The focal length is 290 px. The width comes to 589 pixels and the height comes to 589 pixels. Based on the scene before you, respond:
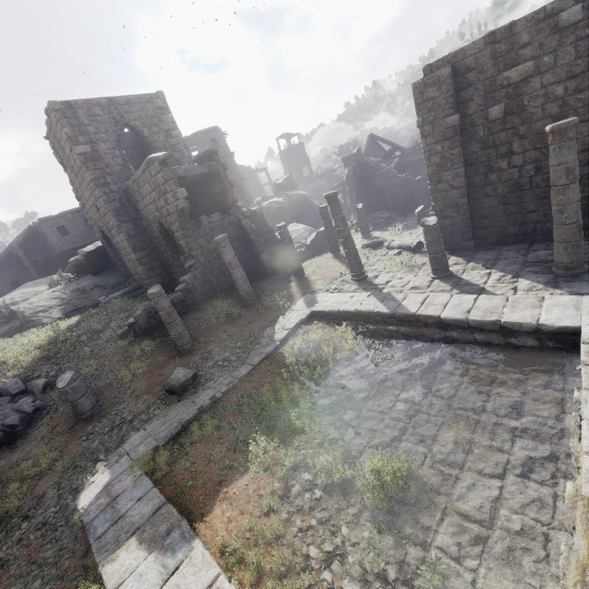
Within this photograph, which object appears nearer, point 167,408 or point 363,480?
point 363,480

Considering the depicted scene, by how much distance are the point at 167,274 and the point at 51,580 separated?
14.7 meters

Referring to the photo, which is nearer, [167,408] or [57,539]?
[57,539]

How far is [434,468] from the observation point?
16.4 feet

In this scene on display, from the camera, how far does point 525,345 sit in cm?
676

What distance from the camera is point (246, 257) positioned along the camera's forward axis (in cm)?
1622

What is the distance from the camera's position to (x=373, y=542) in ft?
14.2

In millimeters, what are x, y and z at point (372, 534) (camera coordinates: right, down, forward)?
(1154, 3558, 4371)

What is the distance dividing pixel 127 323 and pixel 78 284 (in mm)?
11263

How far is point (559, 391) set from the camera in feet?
17.9

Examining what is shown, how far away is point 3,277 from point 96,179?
825 inches

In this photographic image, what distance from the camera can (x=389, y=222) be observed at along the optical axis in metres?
21.1

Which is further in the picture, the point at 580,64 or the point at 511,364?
the point at 580,64

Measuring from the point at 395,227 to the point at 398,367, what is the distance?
12.9 meters

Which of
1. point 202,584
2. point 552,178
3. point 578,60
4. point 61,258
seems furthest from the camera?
point 61,258

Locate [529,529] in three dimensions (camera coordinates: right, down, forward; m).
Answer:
(3.08, 3.08, 3.86)

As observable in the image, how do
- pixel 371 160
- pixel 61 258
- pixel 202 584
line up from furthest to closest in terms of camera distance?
pixel 61 258 > pixel 371 160 > pixel 202 584

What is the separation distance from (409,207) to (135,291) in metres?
20.4

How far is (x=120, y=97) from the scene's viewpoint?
53.0 feet

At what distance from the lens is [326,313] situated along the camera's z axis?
35.4ft

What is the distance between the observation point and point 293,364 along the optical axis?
8969 millimetres

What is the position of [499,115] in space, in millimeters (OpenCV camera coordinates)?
(6703, -5860, 9641)

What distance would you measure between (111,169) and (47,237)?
1654 centimetres
